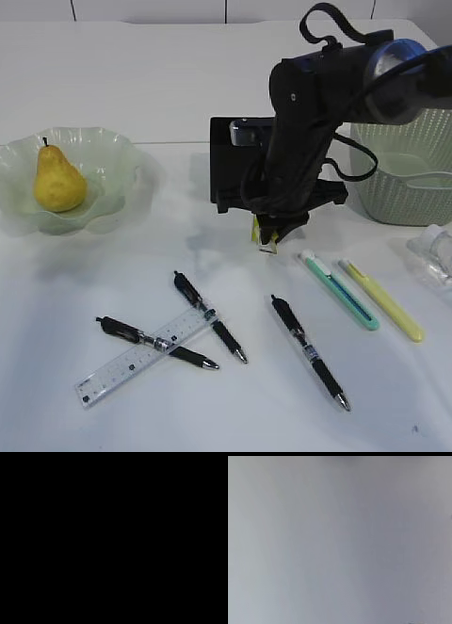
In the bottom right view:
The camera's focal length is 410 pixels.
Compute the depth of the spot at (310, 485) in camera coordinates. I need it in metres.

Approximately 0.300 metres.

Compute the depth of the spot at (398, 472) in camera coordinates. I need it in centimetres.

Approximately 30.7 centimetres.

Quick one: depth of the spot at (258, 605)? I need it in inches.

Approximately 11.8 inches.

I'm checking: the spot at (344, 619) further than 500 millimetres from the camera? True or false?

False.

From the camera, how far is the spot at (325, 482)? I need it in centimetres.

Approximately 30.1 centimetres.

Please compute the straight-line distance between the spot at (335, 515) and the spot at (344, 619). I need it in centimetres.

Approximately 7.8 centimetres.

